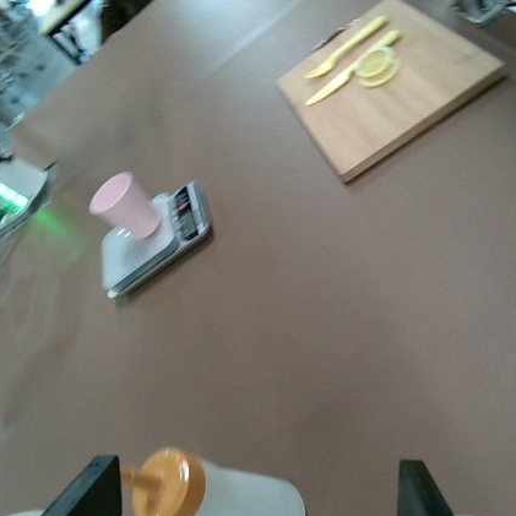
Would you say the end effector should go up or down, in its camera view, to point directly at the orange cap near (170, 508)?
To point straight at the orange cap near (170, 508), the robot's hand shifts in its camera picture down.

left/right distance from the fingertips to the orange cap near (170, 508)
The lateral shift required before the jaws line up with the orange cap near (170, 508) is 7.1 cm left.

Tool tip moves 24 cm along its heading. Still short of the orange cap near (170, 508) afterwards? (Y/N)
N

